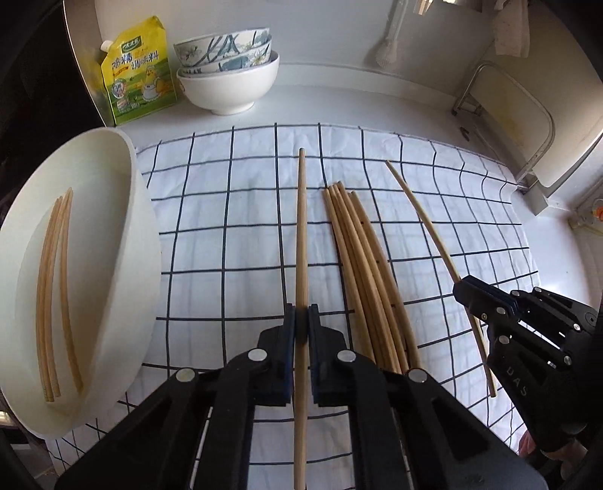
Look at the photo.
Of pixel x=495, y=267 and pixel x=392, y=126, the one in front from the camera's view is pixel x=495, y=267.
Along the camera's viewing axis, pixel x=355, y=225 is 197 mm out.
A string stretched from pixel x=288, y=448 to pixel x=453, y=235 would measure 251 mm.
From the lens, pixel x=283, y=75 is about 294 mm away.
Of pixel x=288, y=448 and pixel x=331, y=342, the one nearer the lens is pixel x=331, y=342.
The 3D distance between pixel x=392, y=126 and pixel x=331, y=342 comes to 324 mm.
